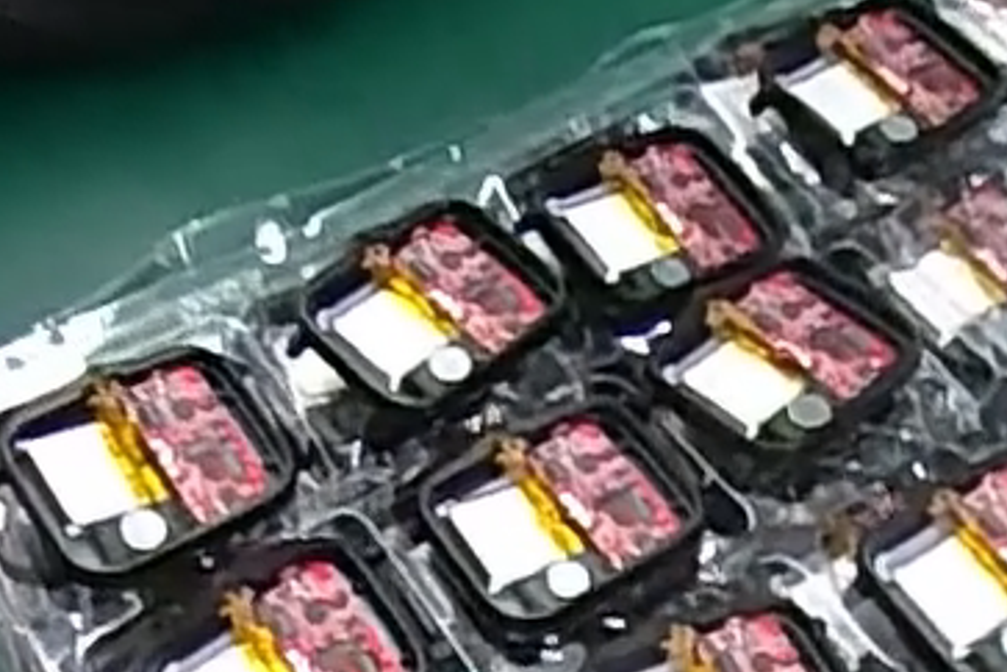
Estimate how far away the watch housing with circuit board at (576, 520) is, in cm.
28.9
